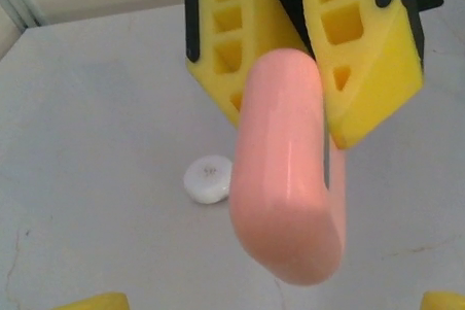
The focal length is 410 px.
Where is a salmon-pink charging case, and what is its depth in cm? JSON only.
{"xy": [286, 199], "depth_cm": 8.0}
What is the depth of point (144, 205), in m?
0.382
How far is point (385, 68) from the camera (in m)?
0.104
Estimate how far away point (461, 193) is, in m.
0.321
